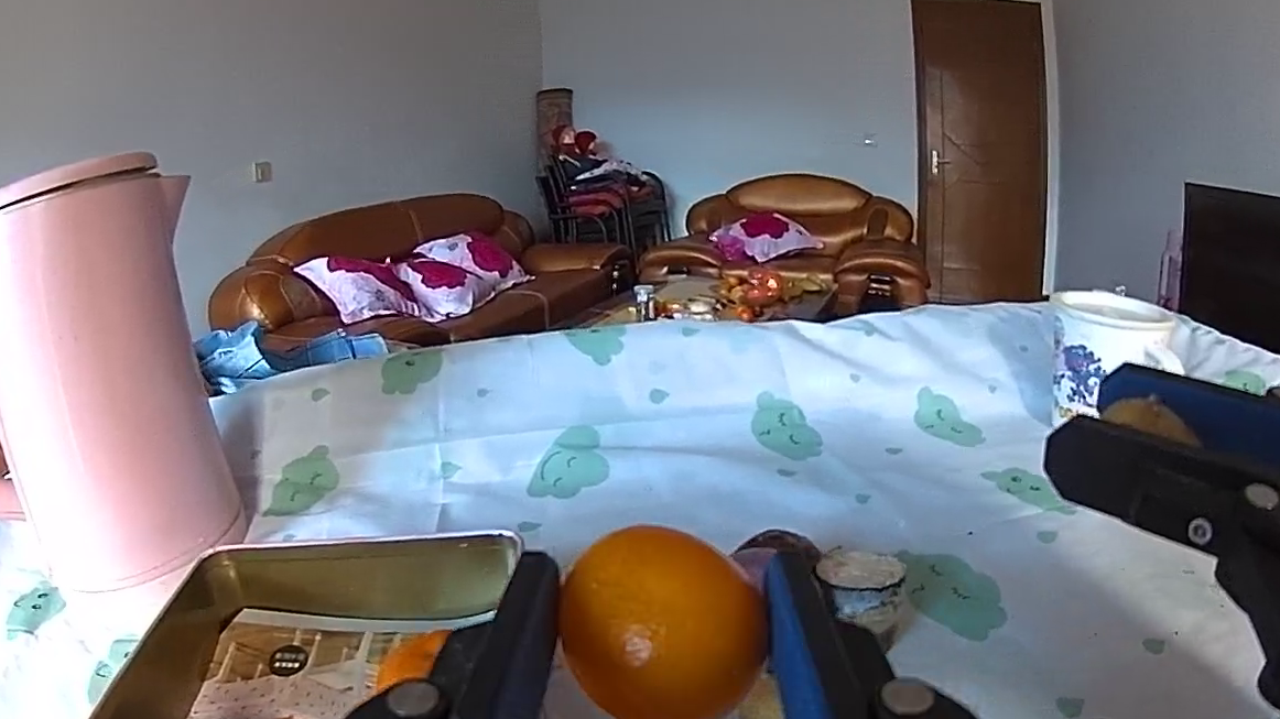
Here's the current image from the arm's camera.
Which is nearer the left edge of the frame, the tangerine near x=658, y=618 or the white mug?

the tangerine

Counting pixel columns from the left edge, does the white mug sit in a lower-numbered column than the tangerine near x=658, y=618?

no

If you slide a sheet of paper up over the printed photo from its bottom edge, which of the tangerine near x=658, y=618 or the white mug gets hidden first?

the tangerine

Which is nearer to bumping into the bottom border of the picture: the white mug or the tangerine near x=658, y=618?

the tangerine

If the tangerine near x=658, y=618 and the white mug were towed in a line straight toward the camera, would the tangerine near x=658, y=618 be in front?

yes

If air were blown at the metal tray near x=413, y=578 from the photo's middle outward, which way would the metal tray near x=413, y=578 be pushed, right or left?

left

